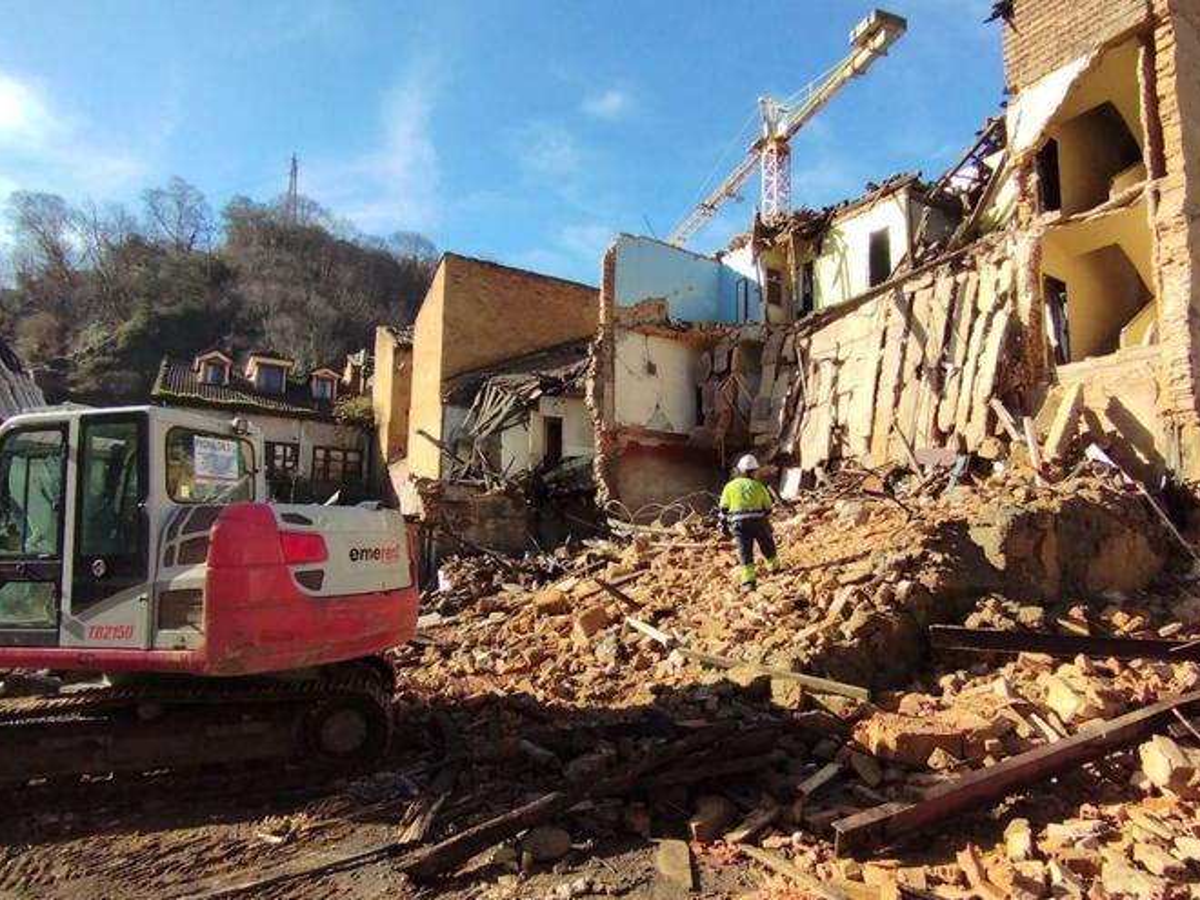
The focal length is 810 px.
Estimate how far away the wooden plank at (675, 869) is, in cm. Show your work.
Edges: (672, 839), (678, 899)
True span ≈ 31.9 cm
Apparent span = sqrt((678 - 672)^2 + (899 - 839)^2) = 60 px
Distance from the camera = focal length * true span / apparent span = 810 * 31.9 / 60 = 430.6 cm
